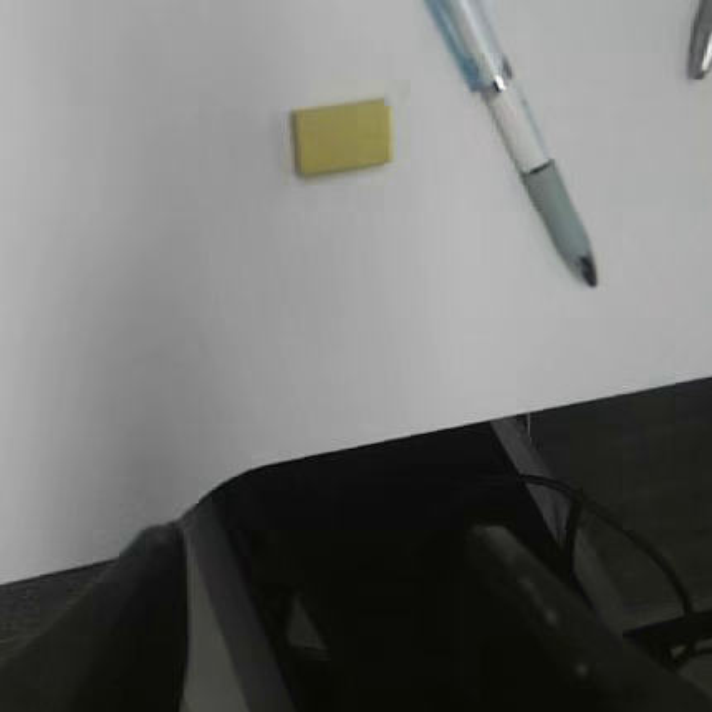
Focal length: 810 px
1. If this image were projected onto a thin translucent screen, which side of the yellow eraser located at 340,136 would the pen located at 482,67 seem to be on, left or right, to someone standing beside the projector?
Right.
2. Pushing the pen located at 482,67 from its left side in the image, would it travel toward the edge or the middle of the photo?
The edge.
